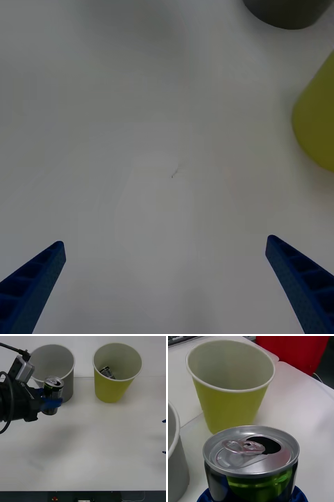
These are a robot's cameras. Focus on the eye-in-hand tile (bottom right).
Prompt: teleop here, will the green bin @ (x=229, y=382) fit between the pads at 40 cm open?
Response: Yes

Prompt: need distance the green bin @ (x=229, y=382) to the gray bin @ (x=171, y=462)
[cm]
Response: About 33.3 cm

